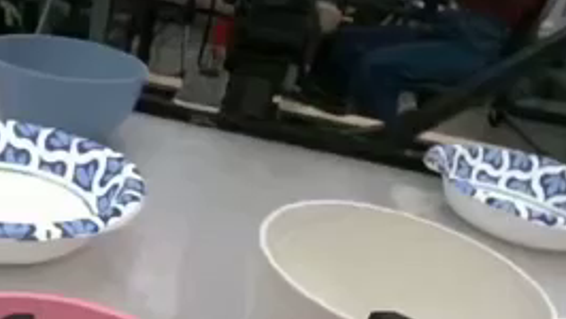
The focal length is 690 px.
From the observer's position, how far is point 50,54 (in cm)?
67.0

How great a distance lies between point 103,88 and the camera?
0.565 metres

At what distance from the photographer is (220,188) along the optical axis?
621 millimetres

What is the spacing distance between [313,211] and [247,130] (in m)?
0.313

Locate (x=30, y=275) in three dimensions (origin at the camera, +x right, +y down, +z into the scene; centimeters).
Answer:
(-15.7, 7.2, 40.9)

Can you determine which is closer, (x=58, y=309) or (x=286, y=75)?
(x=58, y=309)

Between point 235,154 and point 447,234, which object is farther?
point 235,154

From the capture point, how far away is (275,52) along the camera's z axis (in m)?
0.752

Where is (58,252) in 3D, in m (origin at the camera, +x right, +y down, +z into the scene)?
(-0.143, 0.058, 0.421)

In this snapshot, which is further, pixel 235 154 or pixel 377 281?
pixel 235 154

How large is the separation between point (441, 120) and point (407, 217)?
32.3cm

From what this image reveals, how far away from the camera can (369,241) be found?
0.488 metres

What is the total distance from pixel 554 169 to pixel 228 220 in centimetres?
36.5

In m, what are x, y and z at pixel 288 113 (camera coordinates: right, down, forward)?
(0.003, -0.051, 0.813)

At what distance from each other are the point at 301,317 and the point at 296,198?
0.289 meters

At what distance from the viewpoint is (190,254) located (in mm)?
490

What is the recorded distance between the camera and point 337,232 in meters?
0.484

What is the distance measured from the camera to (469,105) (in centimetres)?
78.0

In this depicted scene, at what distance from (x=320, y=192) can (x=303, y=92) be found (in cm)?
22.4

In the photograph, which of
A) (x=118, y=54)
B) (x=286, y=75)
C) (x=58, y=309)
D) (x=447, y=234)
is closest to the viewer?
(x=58, y=309)

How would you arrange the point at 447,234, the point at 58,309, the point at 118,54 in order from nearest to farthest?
the point at 58,309
the point at 447,234
the point at 118,54

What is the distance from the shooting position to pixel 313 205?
46.9 cm

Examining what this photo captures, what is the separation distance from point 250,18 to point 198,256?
31.4 cm
